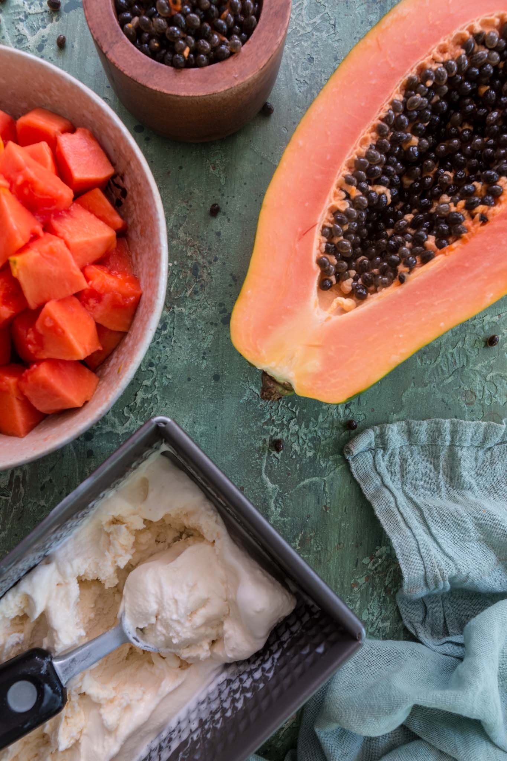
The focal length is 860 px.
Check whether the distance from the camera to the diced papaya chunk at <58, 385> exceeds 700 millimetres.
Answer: no
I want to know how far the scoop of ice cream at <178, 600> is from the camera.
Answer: about 354 millimetres
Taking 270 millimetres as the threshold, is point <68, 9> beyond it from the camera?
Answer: yes
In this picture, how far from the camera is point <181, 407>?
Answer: about 413 millimetres
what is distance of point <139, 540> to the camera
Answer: about 379 millimetres
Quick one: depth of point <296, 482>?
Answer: about 418 millimetres
